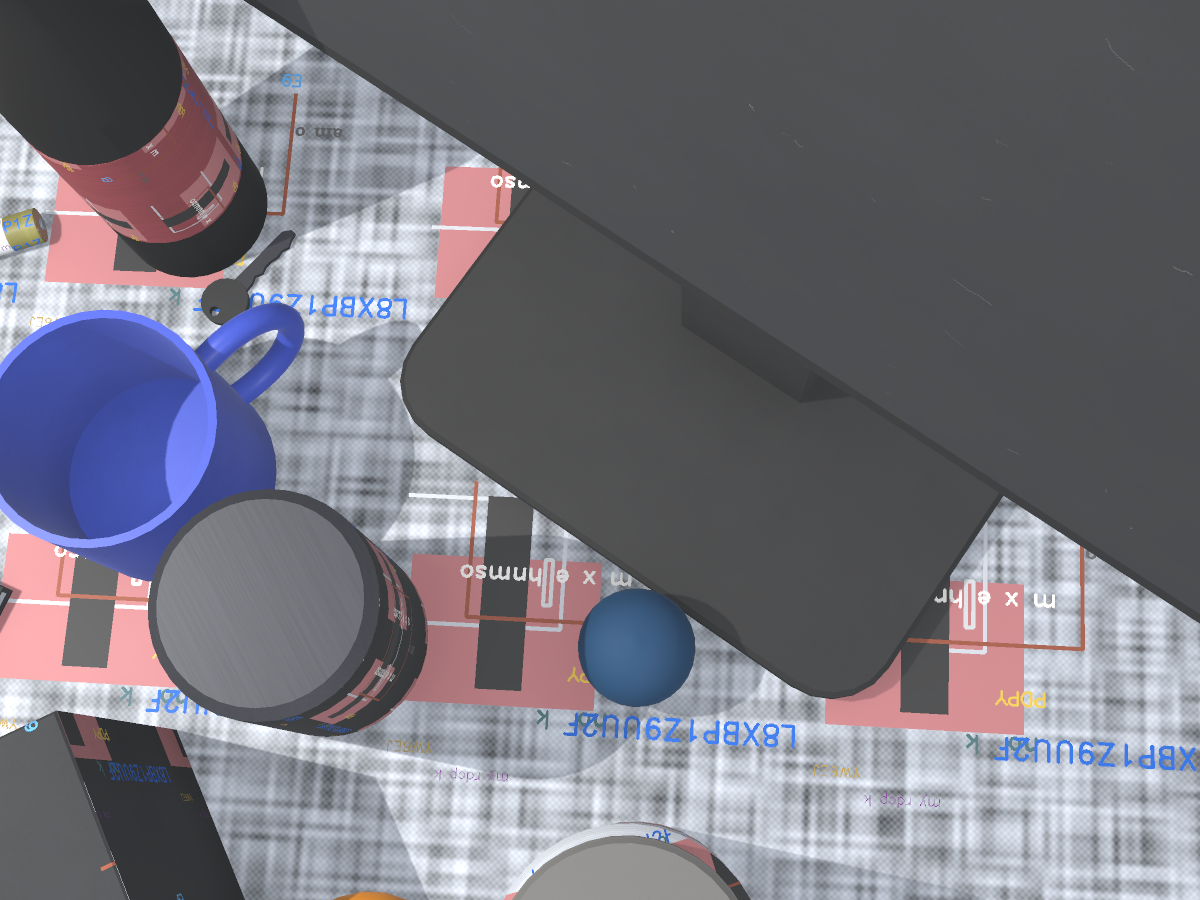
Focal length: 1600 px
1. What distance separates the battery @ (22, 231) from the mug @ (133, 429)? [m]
0.093 m
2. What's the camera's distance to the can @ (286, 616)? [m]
0.500 m
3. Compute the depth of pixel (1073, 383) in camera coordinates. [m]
0.397 m
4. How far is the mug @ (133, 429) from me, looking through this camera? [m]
0.627 m
